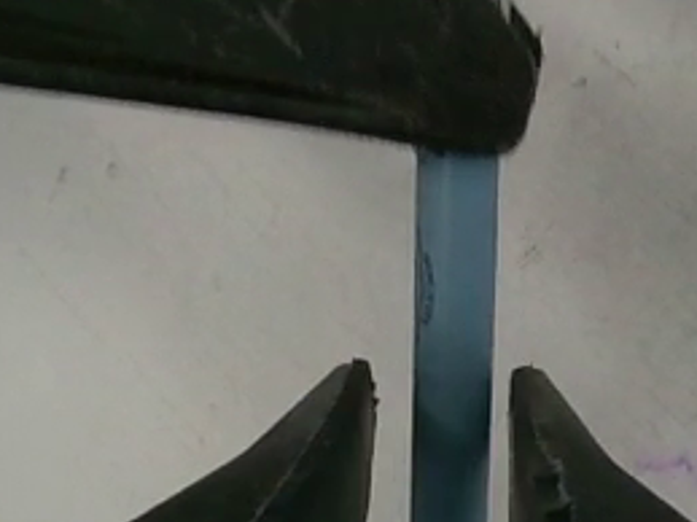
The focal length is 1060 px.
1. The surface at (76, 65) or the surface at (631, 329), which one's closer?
the surface at (76, 65)
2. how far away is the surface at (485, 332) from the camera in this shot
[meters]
around 0.136 m
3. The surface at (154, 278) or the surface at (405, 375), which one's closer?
the surface at (405, 375)
